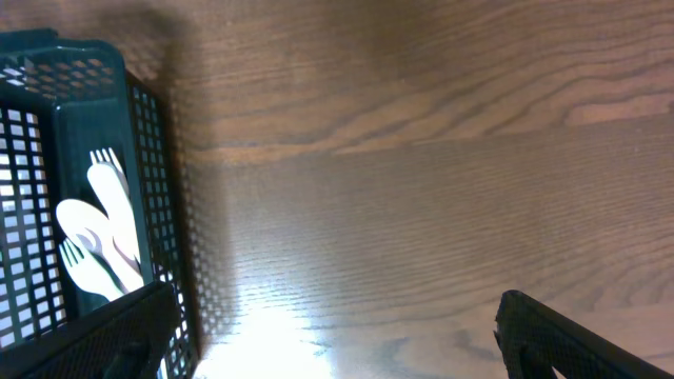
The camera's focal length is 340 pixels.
Q1. With 24 cm more along my pointing direction, would I still be short of the white utensil located at <90, 275>? Answer in JSON.
A1. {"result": false}

Q2. camera to the black basket located at <78, 108> distance pls
Report lengths in cm. Answer in JSON.
A2. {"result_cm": 31.0}

Q3. how far should the hand go to the side and up or down to be in front of the black basket located at <78, 108>
Report lengths in cm. Answer in JSON. Count right and down as positive.
A3. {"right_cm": -23.5, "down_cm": -0.8}

Q4. how far left or right do the fingers have to go to be in line with the white utensil located at <90, 275>
Report lengths in cm. Answer in JSON. Positive means right.
A4. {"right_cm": -20.7}

